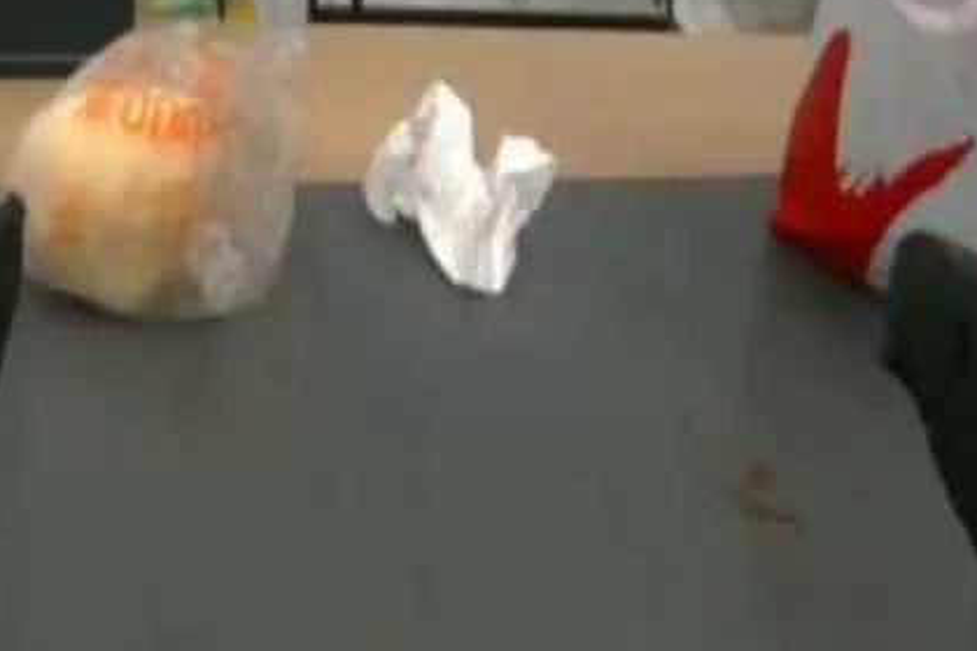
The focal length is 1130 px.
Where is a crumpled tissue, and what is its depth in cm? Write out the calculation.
Location: (462, 183)
Endpoints: (383, 140), (522, 231)
Span in pixels = sqrt((522 - 383)^2 + (231 - 140)^2) = 166 px
True span ≈ 6.9 cm
Distance from the camera = focal length * true span / span in pixels = 1130 * 6.9 / 166 = 47.0 cm
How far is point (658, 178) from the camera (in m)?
0.600
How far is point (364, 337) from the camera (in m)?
0.421
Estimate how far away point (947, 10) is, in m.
0.377
